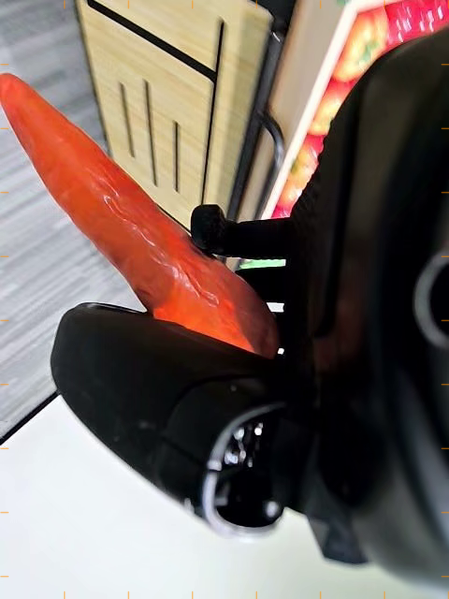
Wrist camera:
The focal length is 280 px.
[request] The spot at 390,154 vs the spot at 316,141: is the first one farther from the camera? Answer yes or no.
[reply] no
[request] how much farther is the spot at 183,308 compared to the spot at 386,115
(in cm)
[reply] roughly 6.2 centimetres
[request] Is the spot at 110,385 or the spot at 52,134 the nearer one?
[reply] the spot at 110,385
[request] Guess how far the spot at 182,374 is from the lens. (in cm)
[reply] roughly 6.5 centimetres
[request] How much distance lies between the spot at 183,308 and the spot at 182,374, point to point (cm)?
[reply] roughly 4.4 centimetres
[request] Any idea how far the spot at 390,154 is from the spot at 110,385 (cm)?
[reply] roughly 7.4 centimetres
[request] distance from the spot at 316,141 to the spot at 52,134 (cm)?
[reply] roughly 44.1 centimetres
